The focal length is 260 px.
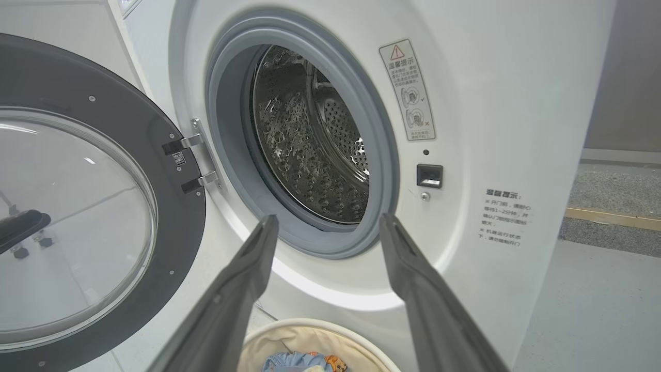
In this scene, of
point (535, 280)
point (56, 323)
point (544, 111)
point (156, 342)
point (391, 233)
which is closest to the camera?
point (391, 233)

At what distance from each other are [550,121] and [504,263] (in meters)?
0.118

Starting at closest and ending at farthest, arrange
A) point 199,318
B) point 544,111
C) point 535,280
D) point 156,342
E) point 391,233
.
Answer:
point 199,318, point 391,233, point 544,111, point 535,280, point 156,342

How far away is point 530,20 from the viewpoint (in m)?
0.137

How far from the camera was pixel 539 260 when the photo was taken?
190mm

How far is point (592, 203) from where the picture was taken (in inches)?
27.59

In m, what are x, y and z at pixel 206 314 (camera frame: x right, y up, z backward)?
(-0.030, -0.032, -0.062)

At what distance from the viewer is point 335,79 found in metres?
0.240

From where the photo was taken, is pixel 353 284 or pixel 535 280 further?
pixel 353 284

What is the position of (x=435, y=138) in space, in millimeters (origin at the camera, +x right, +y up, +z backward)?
(90, 40, -215)

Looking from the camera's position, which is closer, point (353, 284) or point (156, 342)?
point (353, 284)

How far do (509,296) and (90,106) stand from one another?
0.534 meters

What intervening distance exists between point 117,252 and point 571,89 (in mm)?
558

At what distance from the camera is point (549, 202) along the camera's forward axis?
17.1cm

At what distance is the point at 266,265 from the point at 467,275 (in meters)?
0.216

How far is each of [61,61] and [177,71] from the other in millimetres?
139

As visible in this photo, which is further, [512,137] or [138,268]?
[138,268]

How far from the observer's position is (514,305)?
0.715ft

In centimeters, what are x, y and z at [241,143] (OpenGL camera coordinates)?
(-15.4, 7.4, -45.0)

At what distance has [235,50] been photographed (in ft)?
1.027

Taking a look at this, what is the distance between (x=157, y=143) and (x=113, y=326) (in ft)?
1.004

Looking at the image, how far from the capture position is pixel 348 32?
0.220 metres

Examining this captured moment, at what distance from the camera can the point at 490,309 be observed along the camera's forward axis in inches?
9.23
